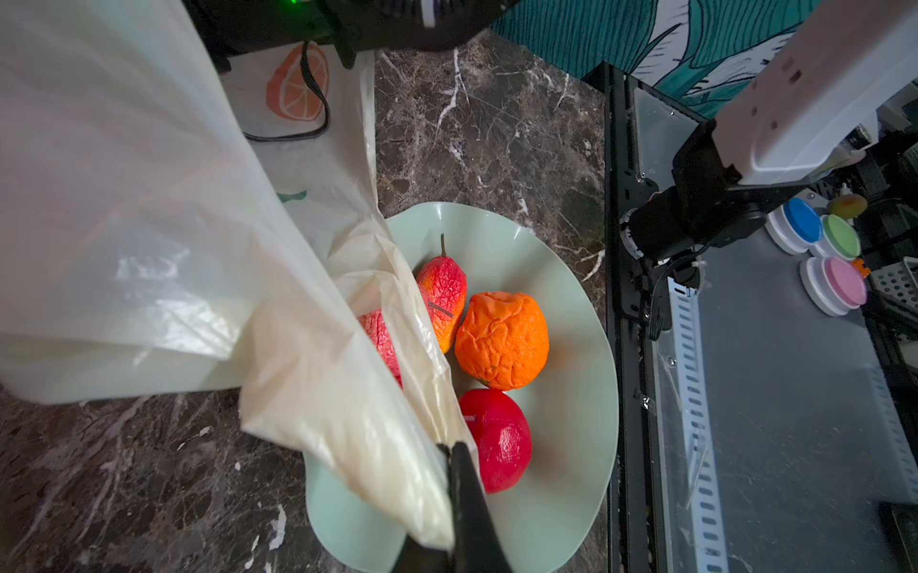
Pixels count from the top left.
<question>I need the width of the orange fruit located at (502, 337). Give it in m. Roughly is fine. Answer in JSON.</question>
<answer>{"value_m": 0.06}</answer>
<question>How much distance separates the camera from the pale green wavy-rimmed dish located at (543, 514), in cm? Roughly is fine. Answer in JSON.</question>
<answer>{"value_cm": 20}</answer>
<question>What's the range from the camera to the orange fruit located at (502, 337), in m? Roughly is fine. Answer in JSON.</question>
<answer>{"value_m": 0.22}</answer>
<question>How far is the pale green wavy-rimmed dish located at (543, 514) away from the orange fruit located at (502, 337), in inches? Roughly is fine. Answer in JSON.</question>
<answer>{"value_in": 4}</answer>
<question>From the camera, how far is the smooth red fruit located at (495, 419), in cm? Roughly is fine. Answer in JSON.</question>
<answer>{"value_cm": 20}</answer>
